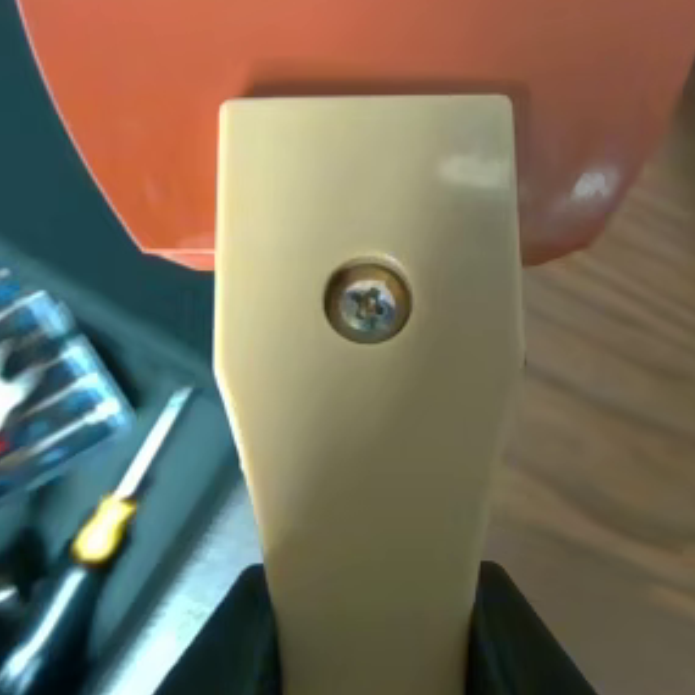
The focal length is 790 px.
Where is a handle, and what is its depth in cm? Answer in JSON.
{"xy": [367, 181], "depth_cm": 7.9}
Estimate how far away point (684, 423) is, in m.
0.254
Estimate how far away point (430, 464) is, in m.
0.079
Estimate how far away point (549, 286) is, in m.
0.243
